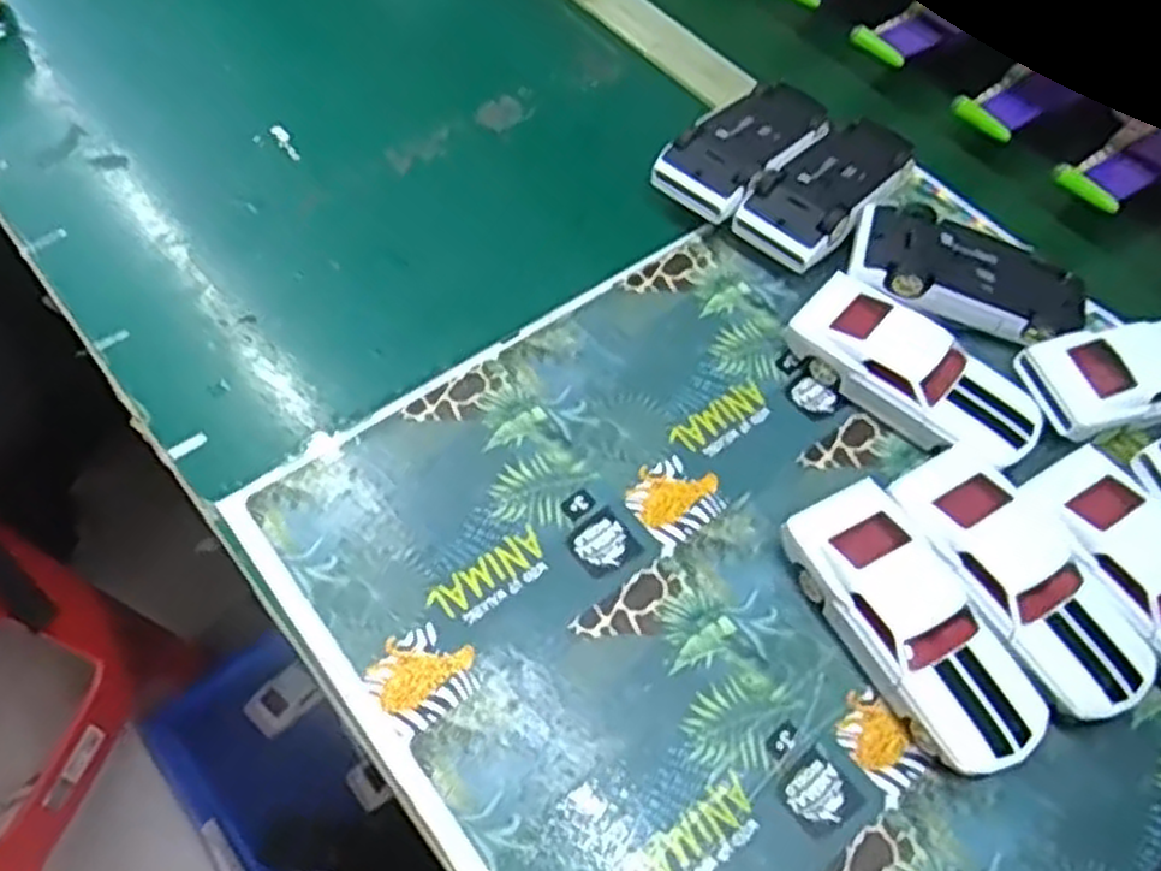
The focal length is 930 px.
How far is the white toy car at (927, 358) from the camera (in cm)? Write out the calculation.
Opposite edges: (802, 306), (1029, 452)
Real size ≈ 13.8 cm
Apparent size = √((1029 − 802)² + (452 − 306)²) = 270 px
Depth = focal length × real size ÷ apparent size = 930 × 13.8 ÷ 270 = 47.5 cm
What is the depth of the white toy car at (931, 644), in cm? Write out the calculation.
Opposite edges: (819, 500), (1015, 766)
Real size ≈ 14.3 cm
Apparent size = √((1015 − 819)² + (766 − 500)²) = 330 px
Depth = focal length × real size ÷ apparent size = 930 × 14.3 ÷ 330 = 40.3 cm
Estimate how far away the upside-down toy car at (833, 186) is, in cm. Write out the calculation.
Opposite edges: (886, 127), (763, 255)
Real size ≈ 10.3 cm
Apparent size = √((886 − 763)² + (255 − 127)²) = 178 px
Depth = focal length × real size ÷ apparent size = 930 × 10.3 ÷ 178 = 53.8 cm
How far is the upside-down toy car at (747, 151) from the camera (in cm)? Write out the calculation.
Opposite edges: (674, 201), (802, 91)
Real size ≈ 10.1 cm
Apparent size = √((802 − 674)² + (201 − 91)²) = 169 px
Depth = focal length × real size ÷ apparent size = 930 × 10.1 ÷ 169 = 55.6 cm
